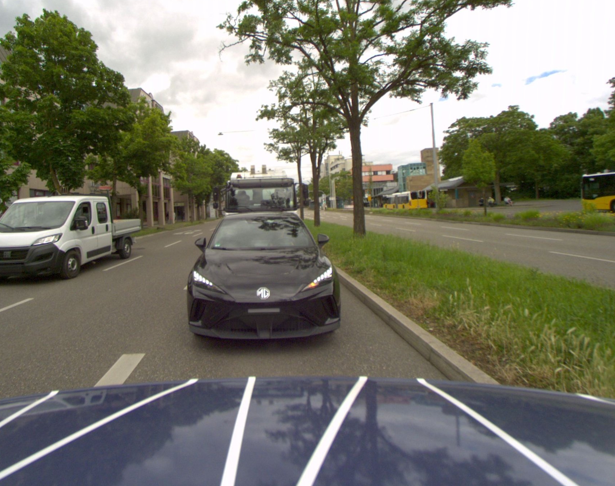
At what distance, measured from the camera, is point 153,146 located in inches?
813

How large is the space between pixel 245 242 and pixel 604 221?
18153 millimetres

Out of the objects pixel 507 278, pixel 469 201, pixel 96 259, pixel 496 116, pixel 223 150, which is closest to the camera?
pixel 507 278

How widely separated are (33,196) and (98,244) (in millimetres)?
19299

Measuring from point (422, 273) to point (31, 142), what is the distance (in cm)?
1706

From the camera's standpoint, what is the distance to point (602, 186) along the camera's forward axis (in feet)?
89.1

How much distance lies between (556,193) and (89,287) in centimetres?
7958

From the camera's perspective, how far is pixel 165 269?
30.7 feet

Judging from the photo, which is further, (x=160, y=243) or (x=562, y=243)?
(x=160, y=243)

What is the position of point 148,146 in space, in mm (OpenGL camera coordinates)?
(-11140, 6685, -20794)

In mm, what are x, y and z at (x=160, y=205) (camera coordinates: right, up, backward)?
(-18775, 4695, -38533)

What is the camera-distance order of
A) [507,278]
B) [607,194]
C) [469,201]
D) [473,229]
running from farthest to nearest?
[469,201]
[607,194]
[473,229]
[507,278]

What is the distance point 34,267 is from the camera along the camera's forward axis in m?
6.57

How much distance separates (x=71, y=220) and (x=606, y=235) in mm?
20456

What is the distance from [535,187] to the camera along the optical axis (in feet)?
236

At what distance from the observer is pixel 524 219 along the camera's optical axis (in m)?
21.7

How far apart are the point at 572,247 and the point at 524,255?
355 cm

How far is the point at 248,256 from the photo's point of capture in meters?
5.48

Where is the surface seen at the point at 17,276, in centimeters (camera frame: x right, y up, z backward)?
(-658, -78, -650)

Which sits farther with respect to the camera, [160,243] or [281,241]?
[160,243]

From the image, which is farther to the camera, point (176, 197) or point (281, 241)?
point (176, 197)

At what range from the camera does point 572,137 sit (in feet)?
203

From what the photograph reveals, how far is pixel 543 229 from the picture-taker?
19.6 m
